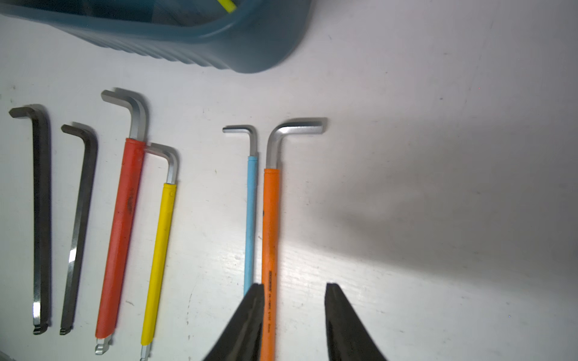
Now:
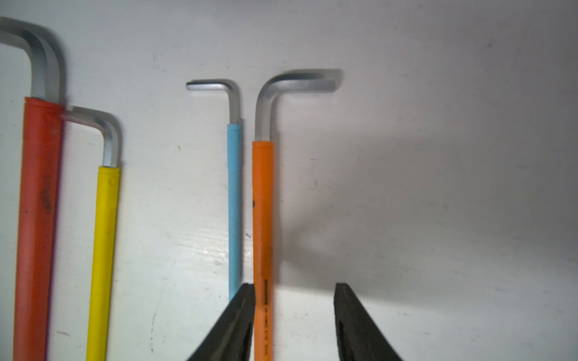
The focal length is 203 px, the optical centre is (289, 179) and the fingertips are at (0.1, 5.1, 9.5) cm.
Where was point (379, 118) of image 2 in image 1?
[357, 152]
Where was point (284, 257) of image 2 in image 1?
[285, 256]
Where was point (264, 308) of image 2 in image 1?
[269, 294]
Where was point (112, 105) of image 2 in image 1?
[175, 142]
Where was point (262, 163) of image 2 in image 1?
[271, 184]
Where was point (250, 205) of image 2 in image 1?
[261, 214]
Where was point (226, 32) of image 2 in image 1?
[250, 94]
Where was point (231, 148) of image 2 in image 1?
[250, 172]
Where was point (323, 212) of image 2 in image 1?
[315, 222]
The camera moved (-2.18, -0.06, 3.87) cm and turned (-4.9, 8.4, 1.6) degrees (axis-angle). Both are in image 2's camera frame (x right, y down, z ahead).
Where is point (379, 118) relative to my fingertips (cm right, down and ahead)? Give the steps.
In image 1: (357, 152)
Lens distortion: small
With the camera's turn undone = (357, 152) rotated by (4.9, -8.4, -1.6) degrees = (325, 134)
Disparity in x = 325 - 379 = -54 px
Pixels from centre = 325 - 289 = 36 px
Depth = (focal length · move right - pixels from centre · move ahead) / disparity = (203 · (-2.18) - 36 · 3.87) / (-54) = (-442.54 - 139.32) / (-54) = -581.86 / (-54) = 10.8 cm
Right of the camera ≈ 4.8 cm
Down from the camera ≈ -3.0 cm
Offset = (right, down, depth) - fingertips = (4.8, -3.0, 10.8) - (0.1, 5.1, 9.5) = (4.7, -8.1, 1.3) cm
Would the fingertips close on that exact spot? no
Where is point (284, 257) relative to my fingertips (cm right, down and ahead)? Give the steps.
In image 1: (285, 256)
Lens distortion: small
With the camera's turn undone = (285, 256) rotated by (4.9, -8.4, -1.6) degrees = (257, 238)
Disparity in x = 257 - 284 = -27 px
Pixels from centre = 257 - 289 = -32 px
Depth = (focal length · move right - pixels from centre · move ahead) / disparity = (203 · (-2.18) - (-32) · 3.87) / (-27) = (-442.54 - (-123.84)) / (-27) = -318.7 / (-27) = 11.8 cm
Right of the camera ≈ -0.3 cm
Down from the camera ≈ 4.2 cm
Offset = (right, down, depth) - fingertips = (-0.3, 4.2, 11.8) - (0.1, 5.1, 9.5) = (-0.4, -0.9, 2.3) cm
Would the fingertips close on that exact spot? no
